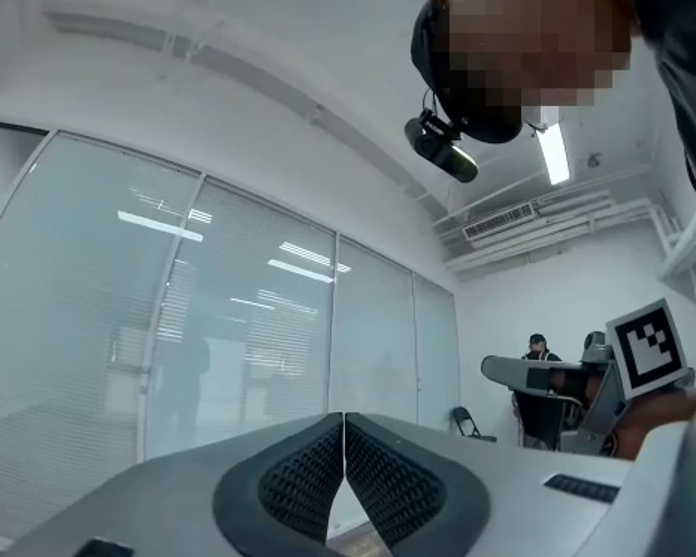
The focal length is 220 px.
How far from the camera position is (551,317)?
2.151 m

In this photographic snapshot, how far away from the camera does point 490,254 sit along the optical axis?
2654mm

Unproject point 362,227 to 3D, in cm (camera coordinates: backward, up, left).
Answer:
(-205.0, 46.5, -12.9)

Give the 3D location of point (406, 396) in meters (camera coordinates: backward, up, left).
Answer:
(-1.799, -1.037, -0.532)

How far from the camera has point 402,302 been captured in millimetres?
2116

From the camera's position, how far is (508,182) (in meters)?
2.359

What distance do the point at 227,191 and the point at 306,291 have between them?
2.723 ft

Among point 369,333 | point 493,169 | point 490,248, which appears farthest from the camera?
point 490,248

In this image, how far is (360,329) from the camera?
1682 millimetres

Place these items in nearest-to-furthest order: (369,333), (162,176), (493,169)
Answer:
(162,176)
(369,333)
(493,169)

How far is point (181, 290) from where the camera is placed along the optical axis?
98.8cm

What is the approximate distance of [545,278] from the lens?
7.698ft

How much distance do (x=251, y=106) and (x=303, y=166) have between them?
720 millimetres

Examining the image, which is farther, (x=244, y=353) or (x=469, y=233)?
(x=469, y=233)

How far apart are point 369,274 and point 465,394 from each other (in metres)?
2.066

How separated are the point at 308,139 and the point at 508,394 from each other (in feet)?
11.482

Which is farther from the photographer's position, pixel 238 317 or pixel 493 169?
pixel 493 169

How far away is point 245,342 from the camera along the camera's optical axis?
1121 mm

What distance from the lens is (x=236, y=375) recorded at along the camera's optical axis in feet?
3.397

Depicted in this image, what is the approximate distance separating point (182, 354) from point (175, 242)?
1.926 feet

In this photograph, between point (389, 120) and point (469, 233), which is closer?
point (389, 120)

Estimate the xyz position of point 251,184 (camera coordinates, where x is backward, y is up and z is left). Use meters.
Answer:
(-1.434, 0.654, 0.647)

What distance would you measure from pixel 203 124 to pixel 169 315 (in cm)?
134.6
